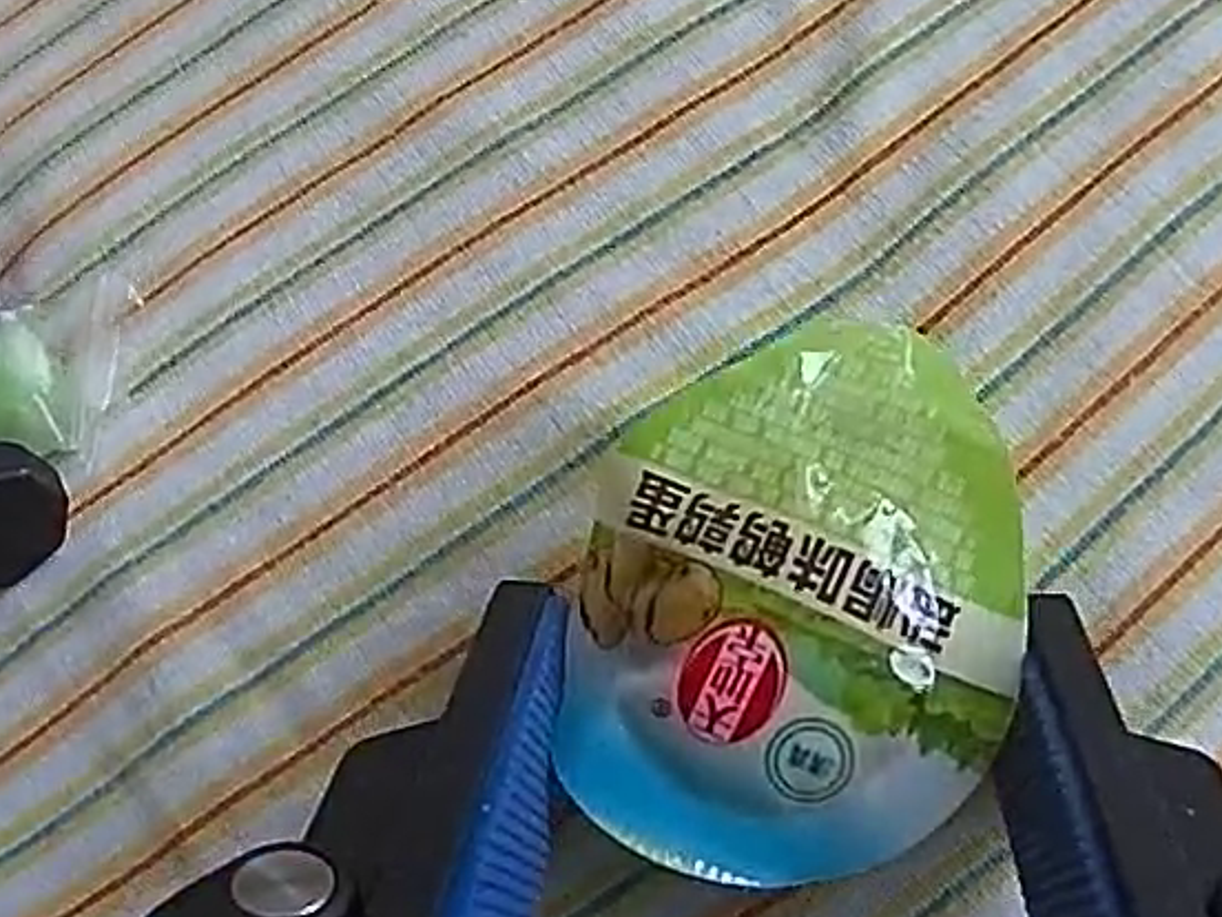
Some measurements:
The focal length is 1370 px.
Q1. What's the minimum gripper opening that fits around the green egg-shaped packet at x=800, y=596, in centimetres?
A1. 3.8 centimeters

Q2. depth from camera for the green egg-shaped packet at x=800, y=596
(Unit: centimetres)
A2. 10.8 centimeters

